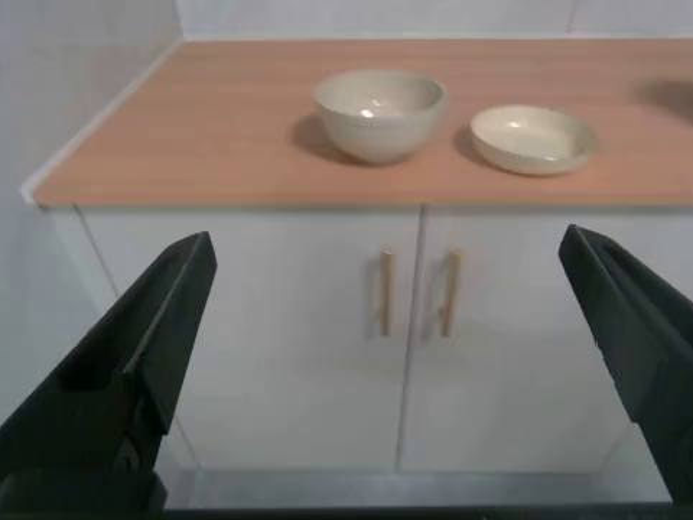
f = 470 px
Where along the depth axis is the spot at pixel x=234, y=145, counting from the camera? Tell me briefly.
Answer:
Estimated at 55.4 centimetres.
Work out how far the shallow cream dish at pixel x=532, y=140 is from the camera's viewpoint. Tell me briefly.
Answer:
56.5 centimetres or so.
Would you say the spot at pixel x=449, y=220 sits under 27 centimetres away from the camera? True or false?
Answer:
false
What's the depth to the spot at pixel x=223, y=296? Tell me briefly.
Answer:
59.7 centimetres or so.
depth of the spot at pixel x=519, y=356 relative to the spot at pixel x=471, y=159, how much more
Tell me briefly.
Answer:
Around 14.5 centimetres deeper.
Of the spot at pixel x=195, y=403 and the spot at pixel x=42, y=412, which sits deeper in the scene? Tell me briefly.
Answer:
It's the spot at pixel x=195, y=403.
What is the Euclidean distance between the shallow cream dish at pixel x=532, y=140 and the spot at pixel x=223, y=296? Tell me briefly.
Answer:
Somewhere around 42.7 centimetres.
